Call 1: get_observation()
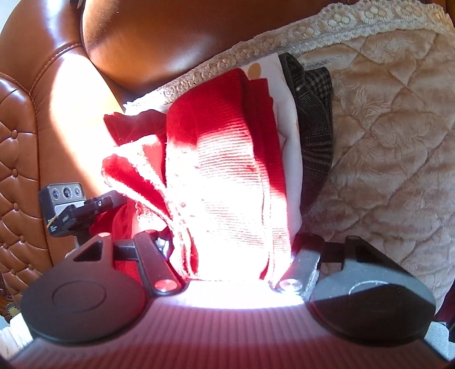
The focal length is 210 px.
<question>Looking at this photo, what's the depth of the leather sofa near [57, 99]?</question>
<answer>26.6 cm</answer>
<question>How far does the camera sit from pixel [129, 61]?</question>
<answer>24.3 cm</answer>
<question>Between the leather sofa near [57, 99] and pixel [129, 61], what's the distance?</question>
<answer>17.1 cm</answer>
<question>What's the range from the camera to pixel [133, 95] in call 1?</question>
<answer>30.7 cm</answer>
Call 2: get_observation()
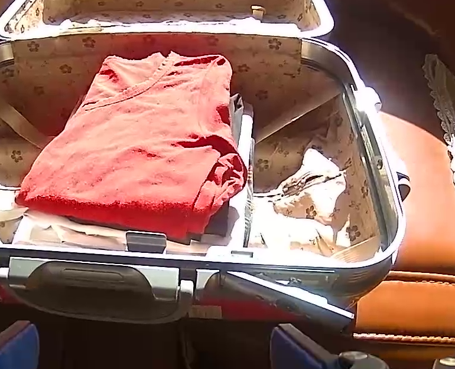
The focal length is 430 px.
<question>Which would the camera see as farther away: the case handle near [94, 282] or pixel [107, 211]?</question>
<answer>pixel [107, 211]</answer>
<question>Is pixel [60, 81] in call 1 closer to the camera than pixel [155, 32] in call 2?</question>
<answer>yep</answer>
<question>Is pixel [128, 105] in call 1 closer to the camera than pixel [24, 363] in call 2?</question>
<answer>nope</answer>
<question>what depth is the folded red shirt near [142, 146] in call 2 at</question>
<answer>38.0 cm</answer>
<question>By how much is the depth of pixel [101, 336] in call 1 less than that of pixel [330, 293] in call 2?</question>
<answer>28.2 cm</answer>
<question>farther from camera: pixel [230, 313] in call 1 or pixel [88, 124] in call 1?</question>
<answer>pixel [88, 124] in call 1</answer>
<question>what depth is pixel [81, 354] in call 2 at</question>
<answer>41.0 cm</answer>
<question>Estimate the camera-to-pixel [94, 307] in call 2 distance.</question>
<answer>31.0 cm</answer>
